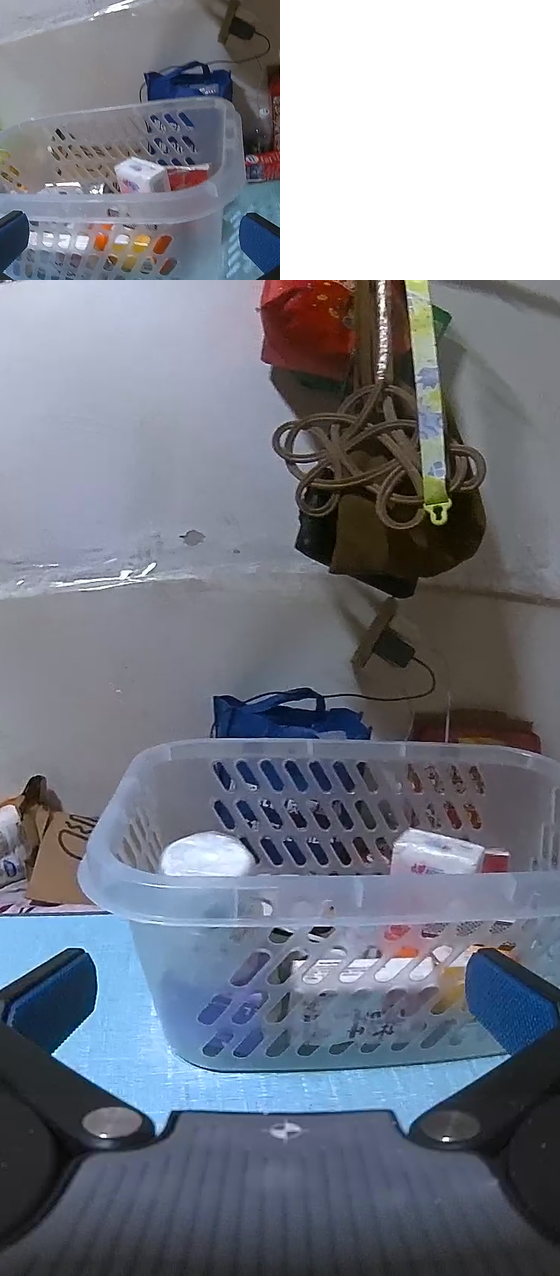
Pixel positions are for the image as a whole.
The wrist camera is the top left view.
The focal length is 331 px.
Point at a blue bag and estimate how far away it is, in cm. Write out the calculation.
Location: (190, 84)
Edge pixels: (144, 80), (232, 81)
Apparent span = √((232 - 144)² + (81 - 80)²) = 88 px
Actual span ≈ 26.5 cm
Depth = focal length · actual span / apparent span = 331 · 26.5 / 88 = 99.7 cm
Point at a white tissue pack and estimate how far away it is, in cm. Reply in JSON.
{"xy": [141, 175], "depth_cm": 31.7}
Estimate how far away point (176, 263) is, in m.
0.239
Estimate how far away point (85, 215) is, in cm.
21.1
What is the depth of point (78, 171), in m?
0.423
